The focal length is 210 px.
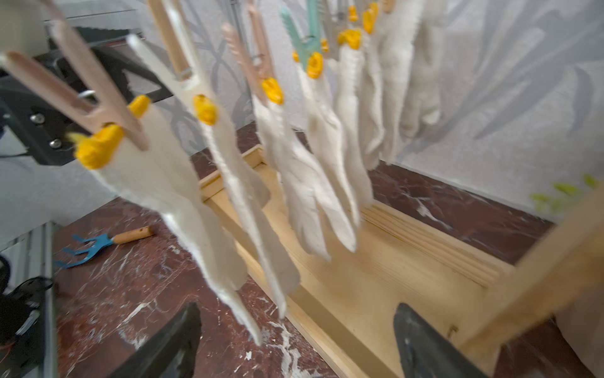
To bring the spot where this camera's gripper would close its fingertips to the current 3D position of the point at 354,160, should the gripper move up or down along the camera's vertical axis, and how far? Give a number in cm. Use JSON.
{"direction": "up", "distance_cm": 8.0}

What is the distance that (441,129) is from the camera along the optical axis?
1.504 feet

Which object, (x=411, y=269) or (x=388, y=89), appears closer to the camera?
(x=388, y=89)

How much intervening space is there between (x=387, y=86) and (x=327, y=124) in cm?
10.4

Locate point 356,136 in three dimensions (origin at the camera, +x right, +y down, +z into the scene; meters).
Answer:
(0.061, -0.050, 0.210)

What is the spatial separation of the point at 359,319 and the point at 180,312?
0.951 feet

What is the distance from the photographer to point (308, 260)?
1.254ft

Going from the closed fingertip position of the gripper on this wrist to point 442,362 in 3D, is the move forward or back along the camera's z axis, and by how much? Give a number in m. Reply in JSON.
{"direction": "back", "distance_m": 0.031}

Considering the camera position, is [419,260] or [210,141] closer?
[210,141]

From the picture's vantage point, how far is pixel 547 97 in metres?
0.331

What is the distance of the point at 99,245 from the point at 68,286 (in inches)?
3.34

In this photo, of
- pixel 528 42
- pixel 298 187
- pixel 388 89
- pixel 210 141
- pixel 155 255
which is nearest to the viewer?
pixel 210 141

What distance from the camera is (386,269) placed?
1.150 feet

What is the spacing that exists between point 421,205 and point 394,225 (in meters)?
0.106

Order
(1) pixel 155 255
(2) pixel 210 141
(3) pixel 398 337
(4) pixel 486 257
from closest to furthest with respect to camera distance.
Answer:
(3) pixel 398 337 → (2) pixel 210 141 → (4) pixel 486 257 → (1) pixel 155 255

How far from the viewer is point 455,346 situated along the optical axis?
0.774 ft

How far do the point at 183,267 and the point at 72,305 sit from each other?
0.689 feet

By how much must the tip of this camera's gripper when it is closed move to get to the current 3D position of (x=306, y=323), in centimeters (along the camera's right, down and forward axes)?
(1.4, 10.7, 17.5)

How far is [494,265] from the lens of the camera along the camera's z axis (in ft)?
0.939

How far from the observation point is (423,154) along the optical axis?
0.513 m

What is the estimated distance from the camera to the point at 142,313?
368mm

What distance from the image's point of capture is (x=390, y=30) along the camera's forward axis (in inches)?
8.66

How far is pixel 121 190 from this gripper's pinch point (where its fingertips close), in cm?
9.7

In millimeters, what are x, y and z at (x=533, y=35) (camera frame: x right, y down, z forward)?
(349, -211, 311)

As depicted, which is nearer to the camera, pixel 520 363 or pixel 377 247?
pixel 520 363

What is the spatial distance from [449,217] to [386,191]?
4.88 inches

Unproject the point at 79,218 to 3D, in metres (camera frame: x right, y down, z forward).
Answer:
(-0.640, 0.078, 0.629)
